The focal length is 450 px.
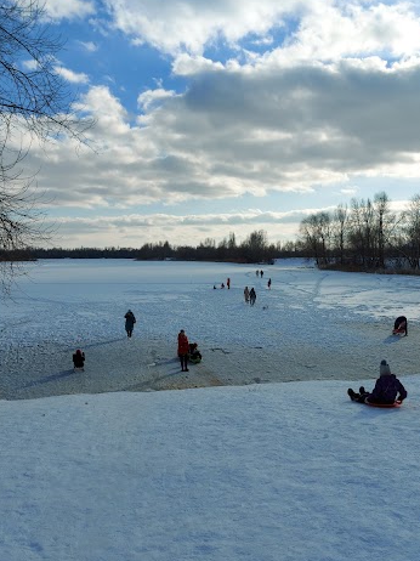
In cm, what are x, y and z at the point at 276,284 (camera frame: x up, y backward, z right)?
(-49, -4662, 688)

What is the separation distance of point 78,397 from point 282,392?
403cm

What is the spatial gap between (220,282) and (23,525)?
45769 millimetres

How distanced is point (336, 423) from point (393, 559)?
3200 millimetres

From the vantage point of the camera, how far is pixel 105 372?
13.3 m

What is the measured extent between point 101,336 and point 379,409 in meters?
13.8

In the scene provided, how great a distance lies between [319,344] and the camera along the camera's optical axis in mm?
16776

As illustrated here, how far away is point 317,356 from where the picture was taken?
48.7 feet

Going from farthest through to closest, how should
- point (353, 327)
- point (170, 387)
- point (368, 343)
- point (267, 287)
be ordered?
point (267, 287)
point (353, 327)
point (368, 343)
point (170, 387)

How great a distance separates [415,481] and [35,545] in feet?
11.6

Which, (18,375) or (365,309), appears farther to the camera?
(365,309)

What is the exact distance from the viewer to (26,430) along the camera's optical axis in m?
6.72

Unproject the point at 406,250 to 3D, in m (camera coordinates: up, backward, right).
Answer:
(4.91, -75.01, 32.89)

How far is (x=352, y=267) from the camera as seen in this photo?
72559 millimetres

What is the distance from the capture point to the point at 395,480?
4.40 m

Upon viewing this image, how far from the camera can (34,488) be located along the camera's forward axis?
15.6 feet

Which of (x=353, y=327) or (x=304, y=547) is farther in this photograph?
(x=353, y=327)

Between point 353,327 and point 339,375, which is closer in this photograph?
point 339,375

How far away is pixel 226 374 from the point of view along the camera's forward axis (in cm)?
1281

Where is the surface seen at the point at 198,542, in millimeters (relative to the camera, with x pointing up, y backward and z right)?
(-2121, -3610, -91)

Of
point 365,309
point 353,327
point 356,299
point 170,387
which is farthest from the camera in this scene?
point 356,299

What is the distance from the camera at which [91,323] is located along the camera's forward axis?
2218cm

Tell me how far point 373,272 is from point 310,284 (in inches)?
843
